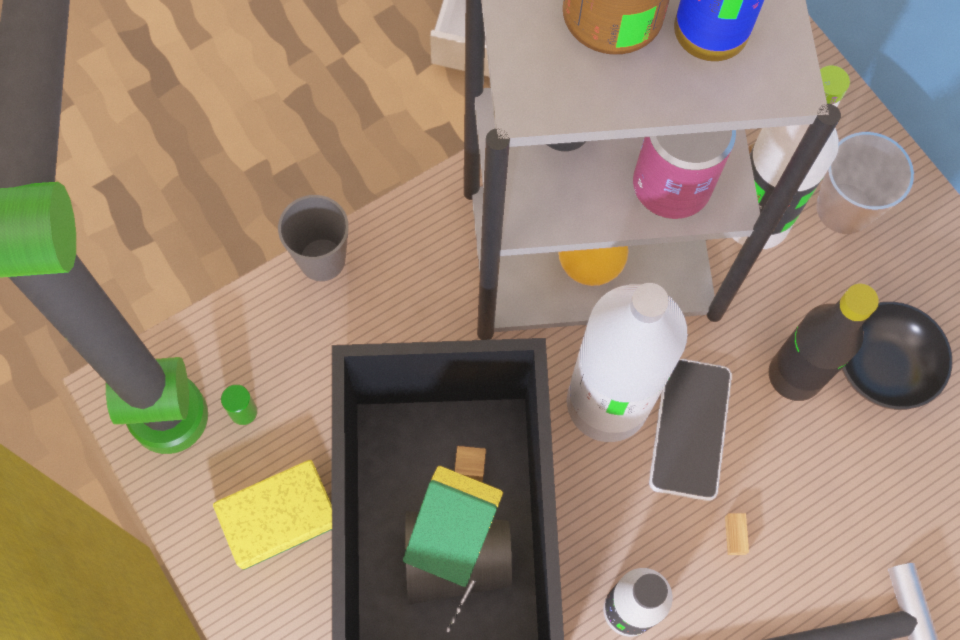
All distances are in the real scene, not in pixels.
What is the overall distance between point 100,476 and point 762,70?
151.6cm

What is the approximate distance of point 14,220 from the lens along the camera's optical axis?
0.823 m

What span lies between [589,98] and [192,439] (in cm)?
58.9

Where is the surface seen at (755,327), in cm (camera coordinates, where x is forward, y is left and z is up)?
(136.1, -29.9, -0.8)

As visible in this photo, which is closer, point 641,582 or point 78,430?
point 641,582

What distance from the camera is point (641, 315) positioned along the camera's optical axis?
103.5 cm

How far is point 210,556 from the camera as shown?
1.269m

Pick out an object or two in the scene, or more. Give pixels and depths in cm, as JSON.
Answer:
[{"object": "phone", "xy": [691, 431], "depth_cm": 131.3}, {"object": "cylinder", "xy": [239, 404], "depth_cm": 126.8}]

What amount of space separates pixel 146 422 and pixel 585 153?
50.7 cm

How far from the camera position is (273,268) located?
1.374m

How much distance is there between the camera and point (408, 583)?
1183mm

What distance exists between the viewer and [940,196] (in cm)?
141.7

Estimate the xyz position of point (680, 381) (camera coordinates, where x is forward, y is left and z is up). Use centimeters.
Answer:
(133.0, -21.3, -6.5)

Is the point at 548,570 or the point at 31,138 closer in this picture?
the point at 31,138

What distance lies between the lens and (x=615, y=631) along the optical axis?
125.1cm

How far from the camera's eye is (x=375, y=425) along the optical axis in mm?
1314

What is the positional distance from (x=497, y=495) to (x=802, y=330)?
0.342 meters

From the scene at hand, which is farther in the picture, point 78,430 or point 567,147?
point 78,430
